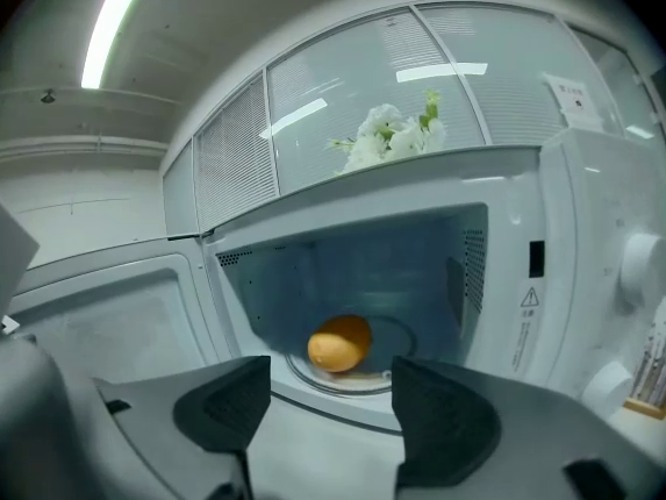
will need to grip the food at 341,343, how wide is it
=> roughly 8 centimetres
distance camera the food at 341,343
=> roughly 18 centimetres
